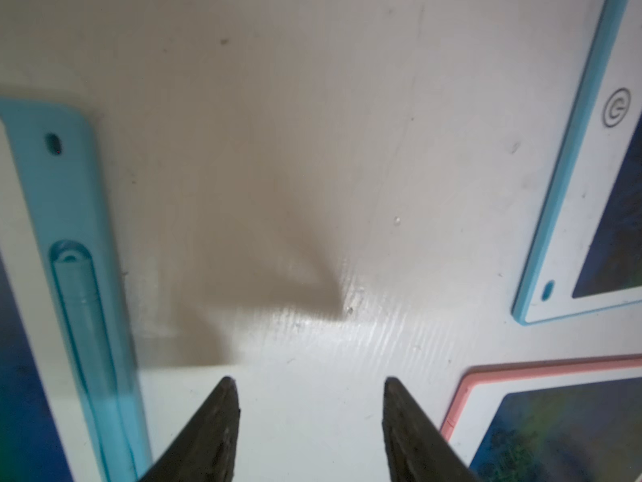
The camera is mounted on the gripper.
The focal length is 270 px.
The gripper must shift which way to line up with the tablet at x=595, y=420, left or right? Right.
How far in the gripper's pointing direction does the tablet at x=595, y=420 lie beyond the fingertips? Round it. 0.06 meters.
